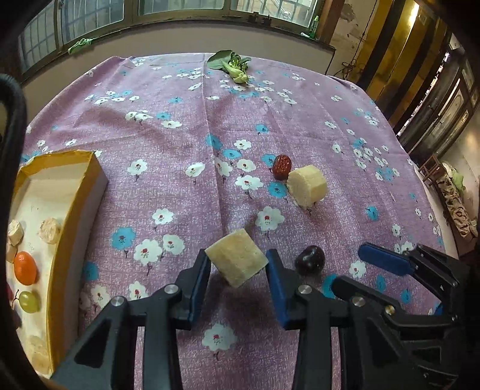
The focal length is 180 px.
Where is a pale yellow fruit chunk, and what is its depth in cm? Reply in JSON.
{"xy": [235, 255], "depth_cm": 10.6}
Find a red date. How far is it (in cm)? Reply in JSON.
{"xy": [282, 164], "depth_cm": 18.8}
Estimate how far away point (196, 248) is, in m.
0.14
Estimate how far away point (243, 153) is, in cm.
20.7
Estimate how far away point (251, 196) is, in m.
0.18
